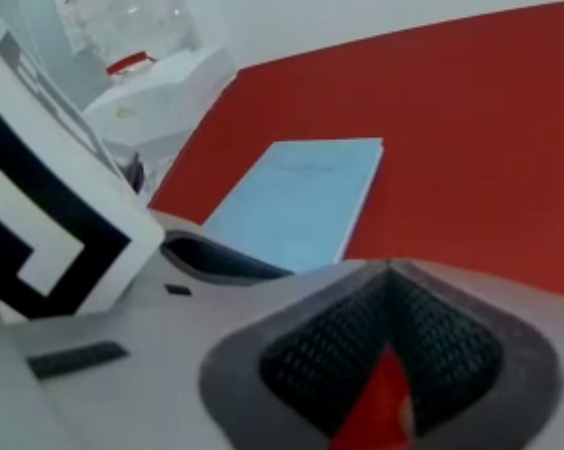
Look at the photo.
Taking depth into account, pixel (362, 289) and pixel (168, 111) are 23.2 inches apart.
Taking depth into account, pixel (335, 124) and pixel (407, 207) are 7.6 inches apart.
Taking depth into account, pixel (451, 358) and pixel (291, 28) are 31.6 inches apart.
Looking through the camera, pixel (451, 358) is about 3.2 inches away.
